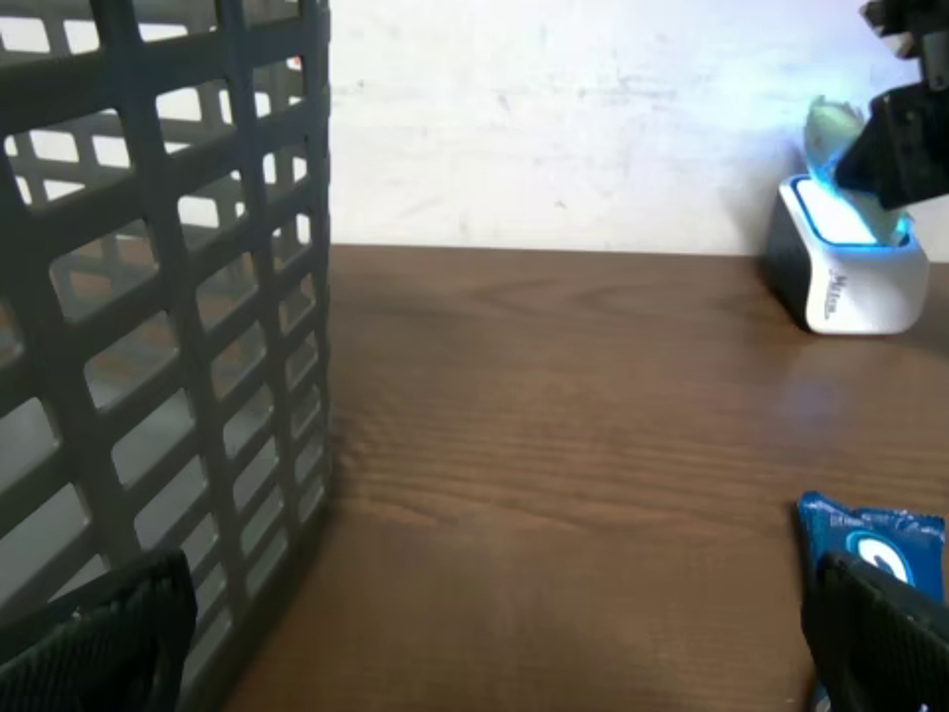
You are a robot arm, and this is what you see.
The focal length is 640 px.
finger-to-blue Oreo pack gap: 26.6 centimetres.
